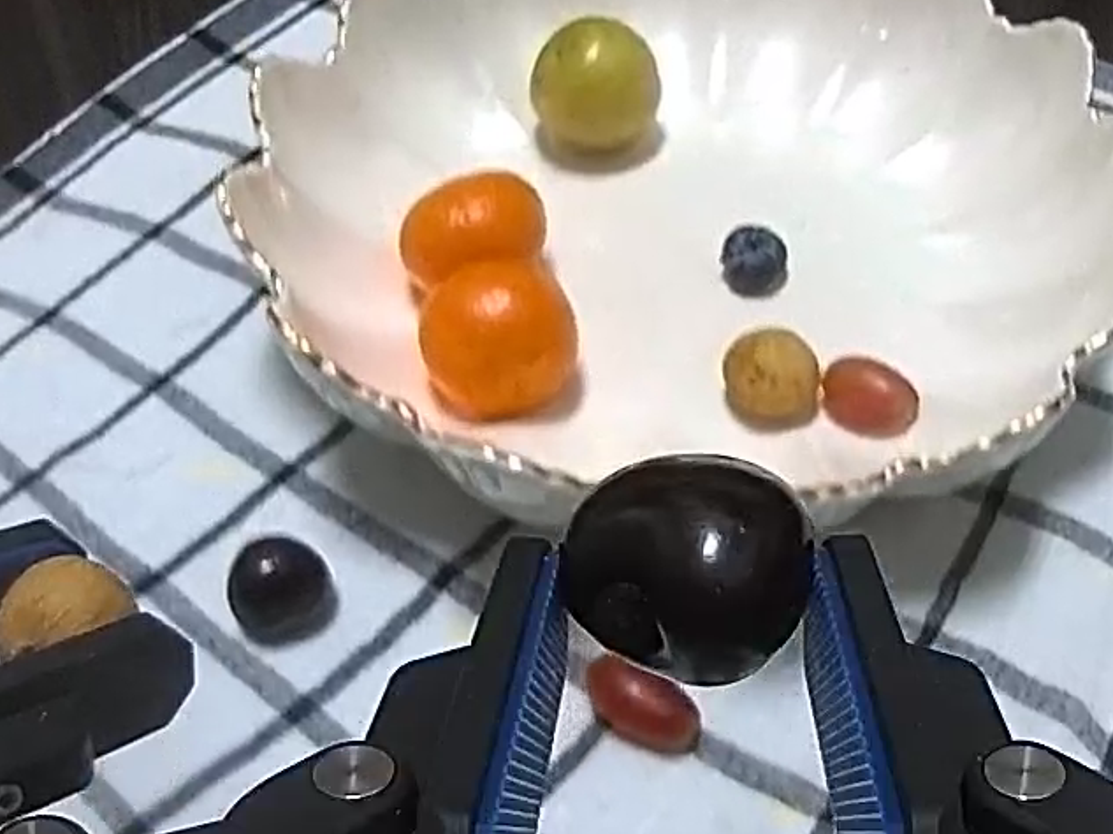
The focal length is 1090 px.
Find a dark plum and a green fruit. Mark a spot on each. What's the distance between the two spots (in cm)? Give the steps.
Dark plum: pixel (697, 569), depth ≈ 10.8 cm
Green fruit: pixel (595, 88), depth ≈ 37.0 cm
Gap in the image plane ≈ 10.0 cm
Depth gap = 37.0 − 10.8 = 26.2 cm
Distance = √(gap in the image plane² + depth gap²) = √(10.0² + 26.2²) = 28.0 cm
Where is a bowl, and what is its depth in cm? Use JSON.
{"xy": [1040, 155], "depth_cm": 35.2}
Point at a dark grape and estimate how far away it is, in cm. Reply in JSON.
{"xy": [278, 586], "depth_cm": 25.2}
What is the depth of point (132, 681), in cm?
12.6
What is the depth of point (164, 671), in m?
0.13
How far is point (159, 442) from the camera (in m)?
0.30
